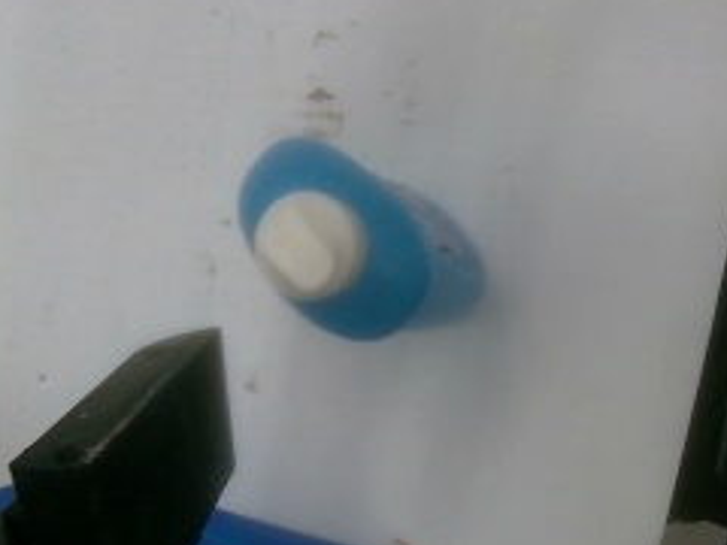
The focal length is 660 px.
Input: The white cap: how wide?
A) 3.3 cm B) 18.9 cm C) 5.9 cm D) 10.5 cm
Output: A
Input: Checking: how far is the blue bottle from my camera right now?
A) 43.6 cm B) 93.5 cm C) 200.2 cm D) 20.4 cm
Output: D
